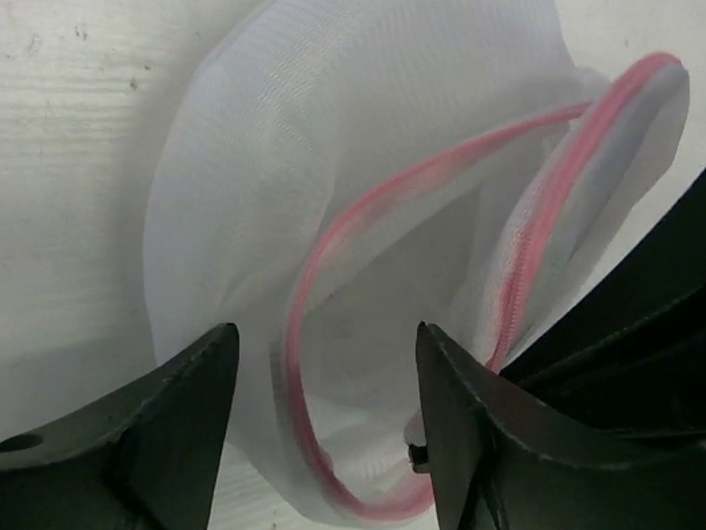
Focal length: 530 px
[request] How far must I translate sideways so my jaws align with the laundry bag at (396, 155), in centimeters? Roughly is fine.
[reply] 2 centimetres to the right, more or less.
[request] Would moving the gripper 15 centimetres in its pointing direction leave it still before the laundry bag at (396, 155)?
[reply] No.
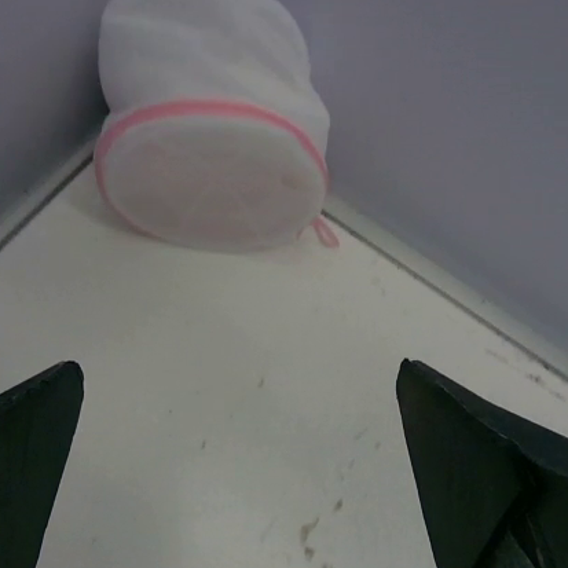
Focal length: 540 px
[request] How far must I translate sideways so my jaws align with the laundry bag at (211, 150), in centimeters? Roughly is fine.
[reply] 3 centimetres to the left, more or less.
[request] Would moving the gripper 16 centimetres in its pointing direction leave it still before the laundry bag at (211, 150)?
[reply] Yes.
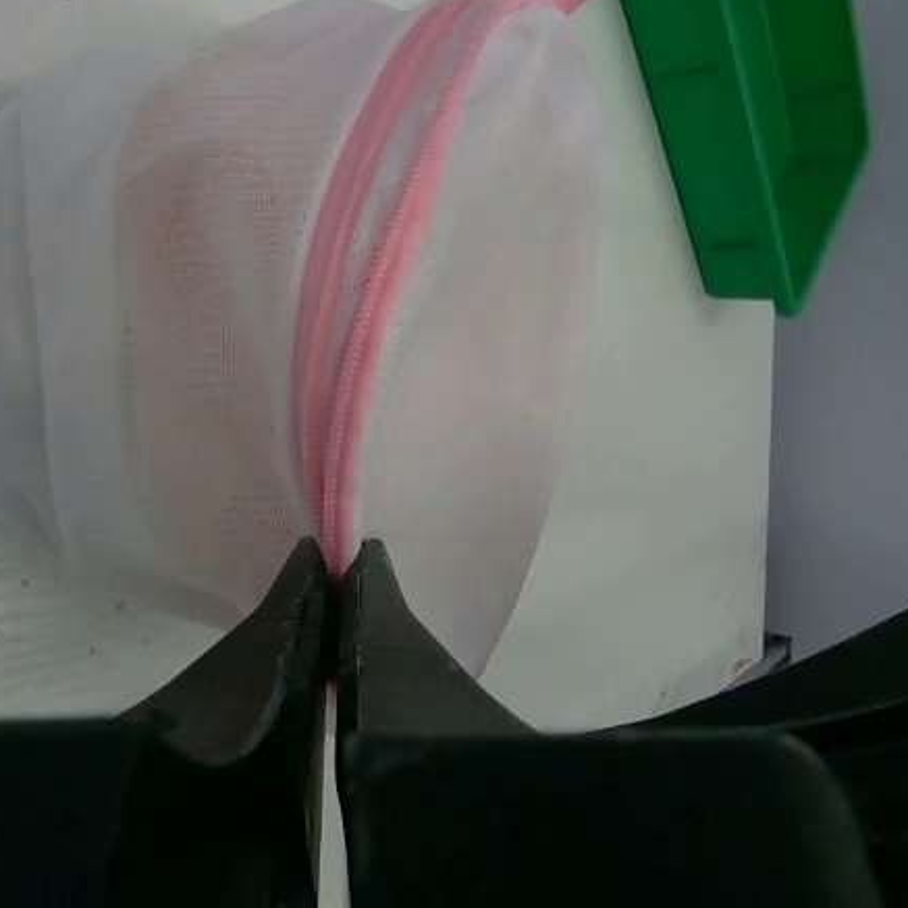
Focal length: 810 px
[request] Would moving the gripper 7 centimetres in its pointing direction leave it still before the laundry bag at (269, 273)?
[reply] No.
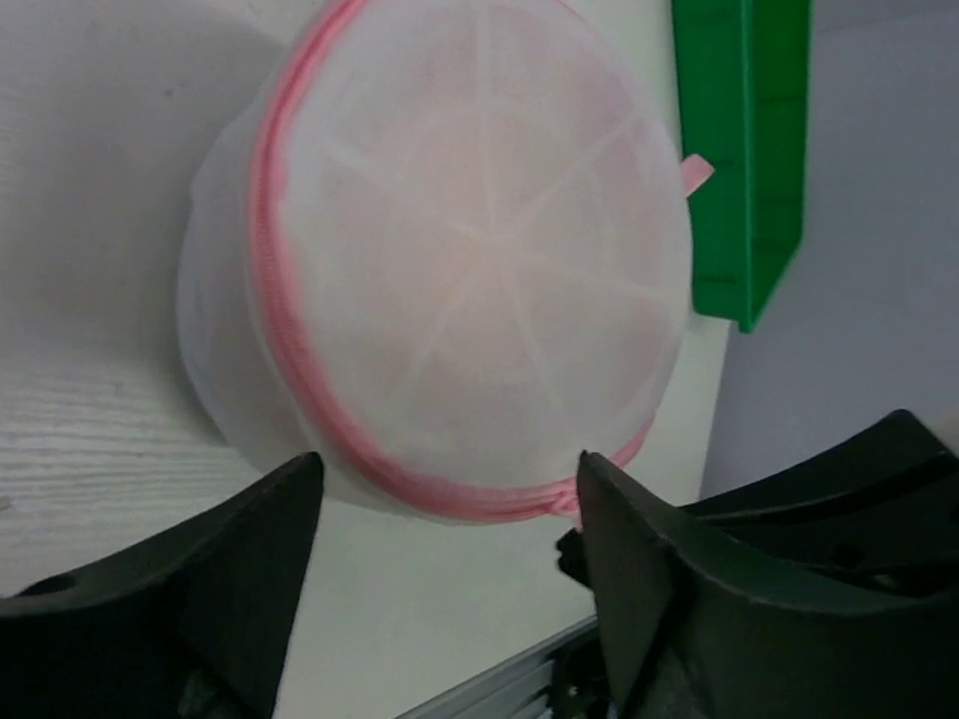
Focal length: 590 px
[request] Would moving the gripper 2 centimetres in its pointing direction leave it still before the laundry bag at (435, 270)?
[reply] Yes.
